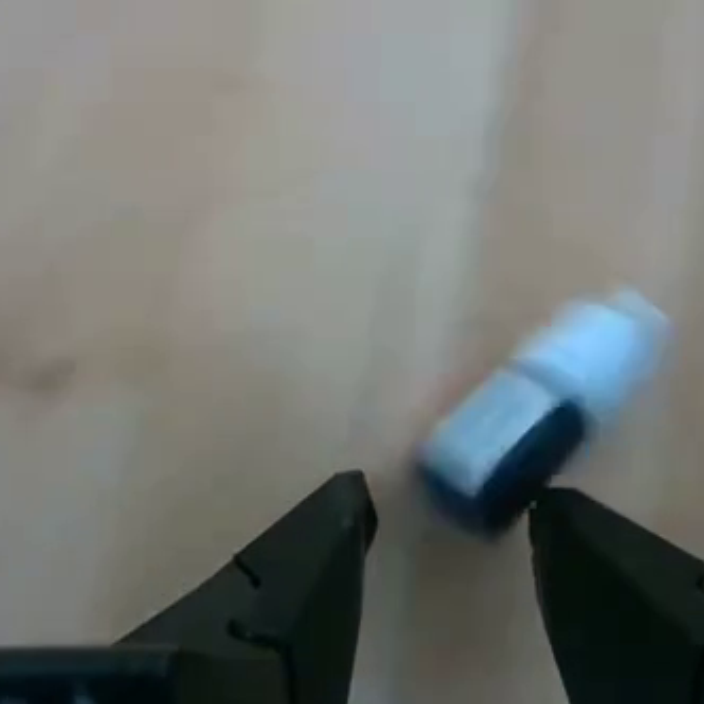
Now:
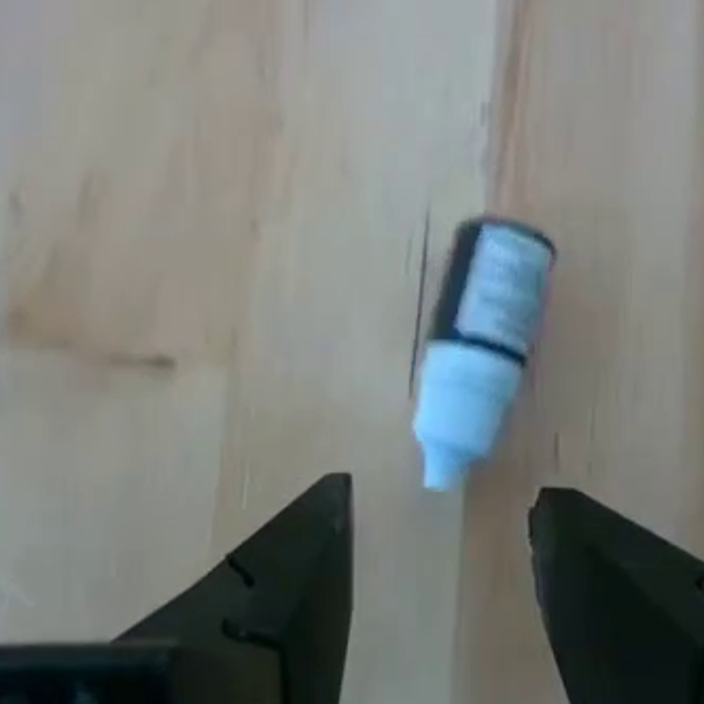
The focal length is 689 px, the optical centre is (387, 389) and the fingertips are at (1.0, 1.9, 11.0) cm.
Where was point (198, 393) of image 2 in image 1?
[99, 400]
